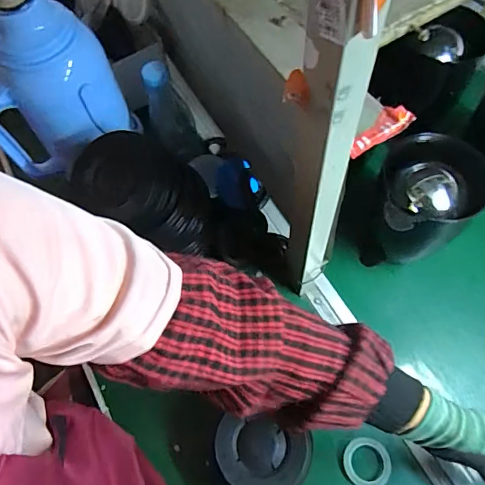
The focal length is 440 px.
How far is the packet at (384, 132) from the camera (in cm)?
38.4
